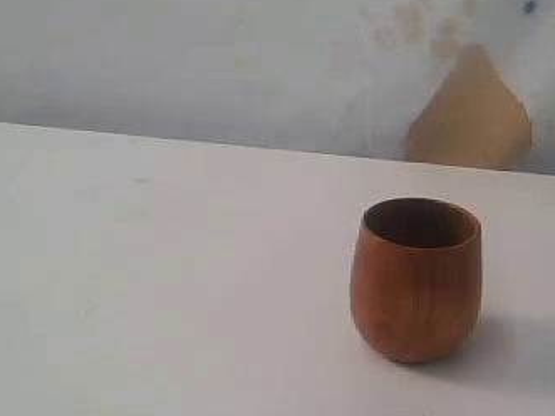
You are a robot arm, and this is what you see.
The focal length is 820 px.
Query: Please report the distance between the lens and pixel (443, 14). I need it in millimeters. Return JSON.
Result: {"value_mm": 696}
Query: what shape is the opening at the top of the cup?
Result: round
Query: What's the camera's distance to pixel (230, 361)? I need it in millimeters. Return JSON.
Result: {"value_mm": 455}
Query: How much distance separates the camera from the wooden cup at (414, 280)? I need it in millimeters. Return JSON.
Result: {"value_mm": 416}
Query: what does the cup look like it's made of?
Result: wood
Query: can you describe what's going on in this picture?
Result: a reddish-brown cup with no handle stands on a plain white surface, toward the right side. behind it is a pale wall with some brownish stains or bare patches, including a big tan one at the upper right. nothing else is sitting on the surface.
